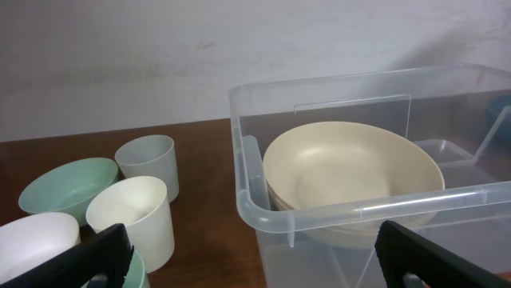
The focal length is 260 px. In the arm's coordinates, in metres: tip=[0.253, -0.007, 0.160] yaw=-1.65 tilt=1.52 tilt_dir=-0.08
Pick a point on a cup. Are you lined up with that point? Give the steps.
Cup: at (146, 163)
Spot straight below the gripper: below the picture
Error right in the picture ~ -0.140 m
Error up in the picture ~ 0.202 m
Picture right, in the arm's axes = (cos(yaw), sin(yaw)) = (cos(-1.65), sin(-1.65)) = (-0.079, -0.997)
Picture up, in the arm's axes = (-sin(yaw), cos(yaw)) = (0.997, -0.079)
Move = error right * picture right + error up * picture up = -0.140 * (-0.079, -0.997) + 0.202 * (0.997, -0.079) = (0.212, 0.124) m
Target = tip + move = (0.253, -0.007) + (0.212, 0.124) = (0.465, 0.117) m
Distance to move = sqrt(0.212**2 + 0.124**2) = 0.246 m
Lined up (within 0.02 m)? 0.246 >= 0.02, so no
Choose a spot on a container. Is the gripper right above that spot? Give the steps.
Container: at (425, 102)
Spot straight below the gripper: below the picture
Error right in the picture ~ 0.271 m
Error up in the picture ~ 0.335 m
Picture right, in the arm's axes = (cos(yaw), sin(yaw)) = (cos(-1.65), sin(-1.65)) = (-0.079, -0.997)
Picture up, in the arm's axes = (-sin(yaw), cos(yaw)) = (0.997, -0.079)
Move = error right * picture right + error up * picture up = 0.271 * (-0.079, -0.997) + 0.335 * (0.997, -0.079) = (0.313, -0.297) m
Target = tip + move = (0.253, -0.007) + (0.313, -0.297) = (0.566, -0.304) m
Distance to move = sqrt(0.313**2 + (-0.297)**2) = 0.431 m
Lined up (within 0.02 m)? 0.431 >= 0.02, so no
